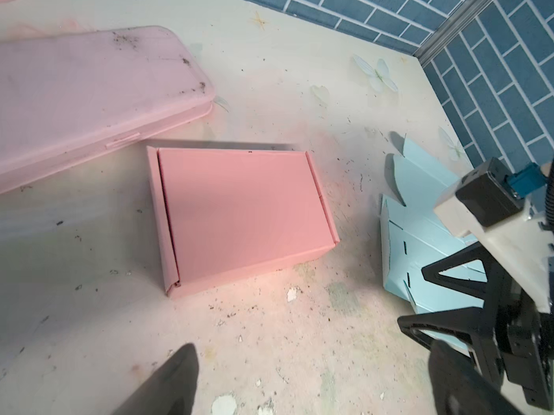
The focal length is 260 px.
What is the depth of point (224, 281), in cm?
22.4
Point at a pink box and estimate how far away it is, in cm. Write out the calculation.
Pixel: (238, 209)
Edges: (156, 219), (325, 196)
Size in the image = √((325 − 156)² + (219 − 196)²) = 171 px
Actual size ≈ 15.5 cm
Distance from the camera = focal length × actual size ÷ size in the image = 260 × 15.5 ÷ 171 = 23.6 cm
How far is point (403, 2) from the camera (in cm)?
56.4
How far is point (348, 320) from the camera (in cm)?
28.9
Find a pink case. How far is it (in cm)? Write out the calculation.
Pixel: (66, 106)
Edges: (67, 34), (81, 163)
Size in the image = √((81 − 67)² + (163 − 34)²) = 130 px
Actual size ≈ 10.3 cm
Distance from the camera = focal length × actual size ÷ size in the image = 260 × 10.3 ÷ 130 = 20.6 cm
